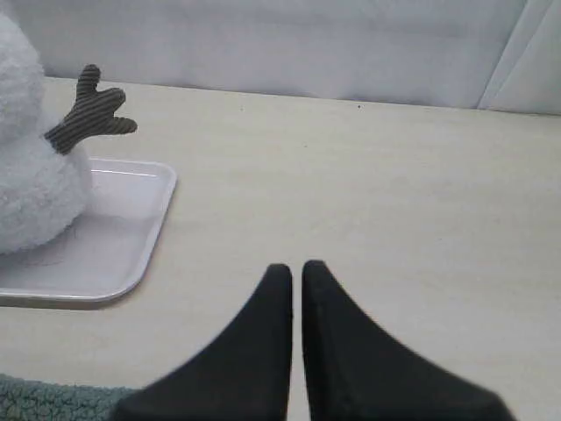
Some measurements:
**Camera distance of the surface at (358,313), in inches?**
3.5 inches

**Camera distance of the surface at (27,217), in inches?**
12.8 inches

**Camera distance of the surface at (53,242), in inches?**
14.7 inches

